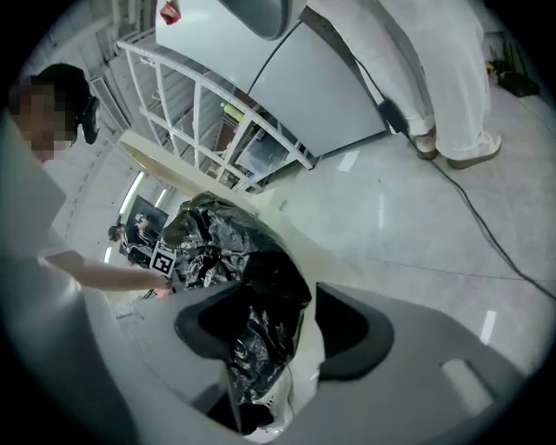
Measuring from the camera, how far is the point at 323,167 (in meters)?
0.882

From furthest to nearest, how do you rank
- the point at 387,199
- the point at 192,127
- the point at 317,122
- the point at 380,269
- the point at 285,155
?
the point at 192,127
the point at 285,155
the point at 317,122
the point at 387,199
the point at 380,269

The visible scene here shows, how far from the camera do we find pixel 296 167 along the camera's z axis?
1244mm

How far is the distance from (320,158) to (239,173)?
1093 mm

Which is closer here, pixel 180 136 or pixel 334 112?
pixel 334 112

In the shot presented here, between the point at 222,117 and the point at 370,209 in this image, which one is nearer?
the point at 370,209

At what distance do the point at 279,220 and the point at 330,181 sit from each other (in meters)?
0.486

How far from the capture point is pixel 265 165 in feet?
3.487

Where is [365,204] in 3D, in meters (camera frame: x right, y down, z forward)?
(0.362, -0.064, 0.502)

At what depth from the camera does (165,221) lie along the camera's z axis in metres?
1.835

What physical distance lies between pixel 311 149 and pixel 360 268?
2.706ft

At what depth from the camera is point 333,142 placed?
73.1 cm

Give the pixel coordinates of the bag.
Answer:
[251,286]

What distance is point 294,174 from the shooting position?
122.7 cm

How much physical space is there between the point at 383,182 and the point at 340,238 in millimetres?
306

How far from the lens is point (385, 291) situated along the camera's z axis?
297mm

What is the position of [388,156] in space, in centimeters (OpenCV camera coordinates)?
(51.7, -30.5, 48.5)

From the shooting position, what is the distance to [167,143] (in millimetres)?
1888
